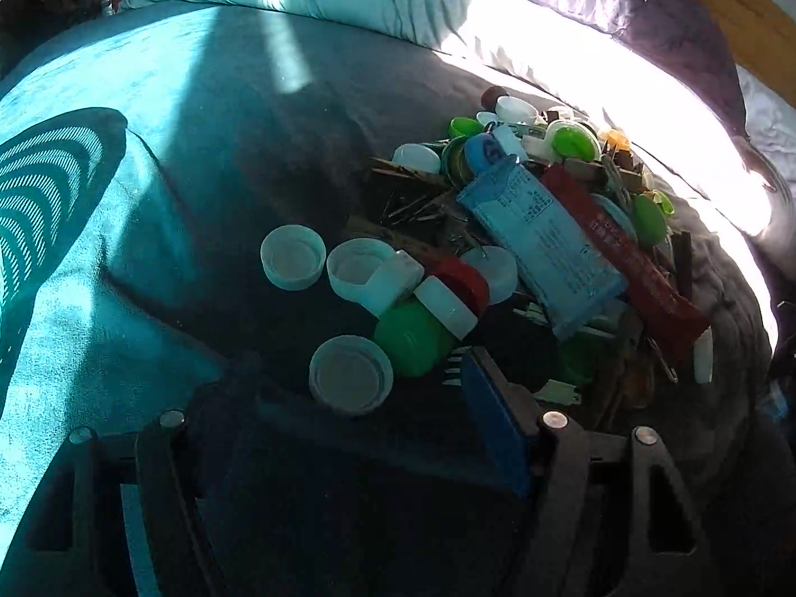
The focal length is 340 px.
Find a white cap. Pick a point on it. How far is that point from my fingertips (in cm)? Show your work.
Where the fingertips would meet: at (359, 347), depth ~ 13.1 cm
White cap: at (350, 375), depth ~ 12.4 cm
Forward = object depth - fingertip depth = 12.4 - 13.1 = -0.7 cm
Right of the fingertips ~ -0.3 cm
Down from the fingertips ~ 0.9 cm
Straight-line distance = sqrt(forward**2 + right**2 + down**2) = sqrt((-0.7)**2 + (-0.3)**2 + 0.9**2) = 1.2 cm
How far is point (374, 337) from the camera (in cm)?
13.8
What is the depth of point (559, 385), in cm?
13.0
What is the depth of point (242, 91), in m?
0.28
